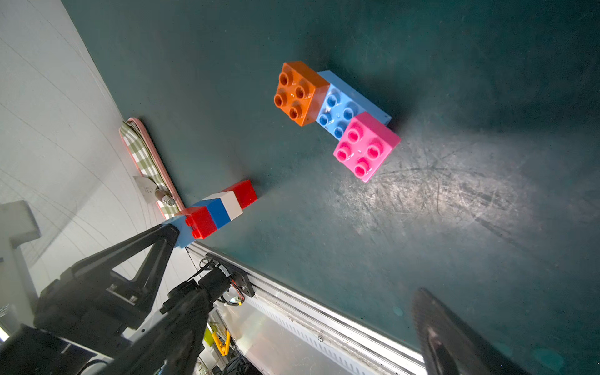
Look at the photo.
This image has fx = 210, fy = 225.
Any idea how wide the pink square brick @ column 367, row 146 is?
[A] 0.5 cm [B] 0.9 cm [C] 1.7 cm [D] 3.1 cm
[D] 3.1 cm

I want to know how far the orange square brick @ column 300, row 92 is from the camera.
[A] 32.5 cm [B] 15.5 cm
[B] 15.5 cm

